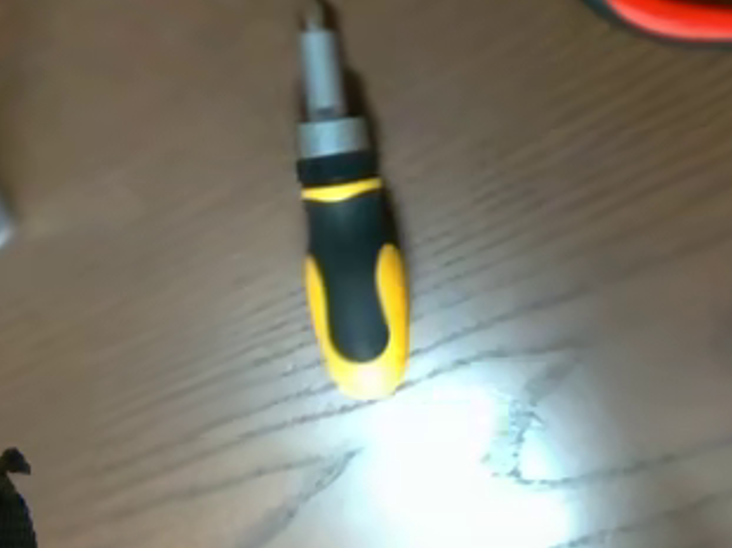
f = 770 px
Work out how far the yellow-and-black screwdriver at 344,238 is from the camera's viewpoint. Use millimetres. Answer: The depth is 217 millimetres.
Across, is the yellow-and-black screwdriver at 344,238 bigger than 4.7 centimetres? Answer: no
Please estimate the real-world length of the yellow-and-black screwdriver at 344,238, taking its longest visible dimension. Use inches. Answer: Around 4.6 inches, longest side.
